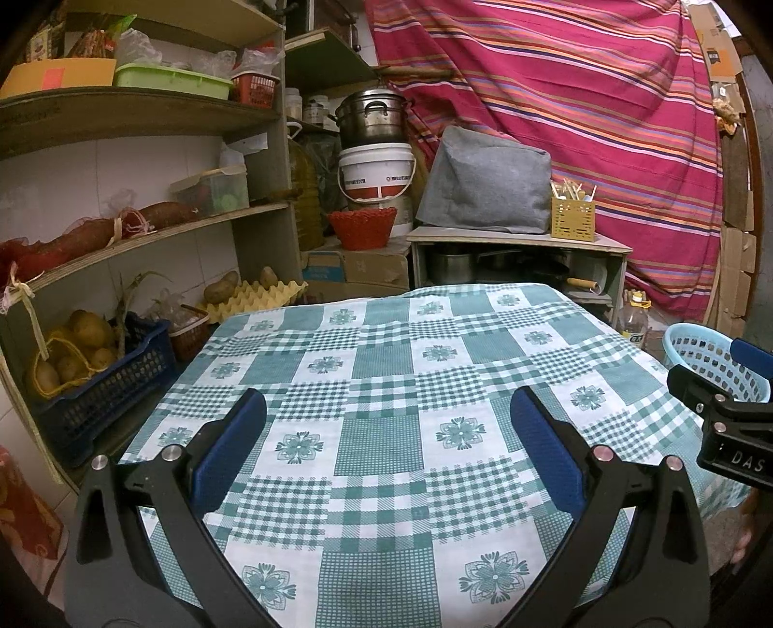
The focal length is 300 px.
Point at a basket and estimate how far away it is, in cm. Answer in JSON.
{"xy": [361, 230], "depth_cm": 90.9}
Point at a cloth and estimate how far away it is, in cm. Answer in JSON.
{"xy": [387, 487], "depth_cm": 21.5}
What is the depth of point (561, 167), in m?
0.971
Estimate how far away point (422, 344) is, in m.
0.427
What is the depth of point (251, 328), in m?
0.520
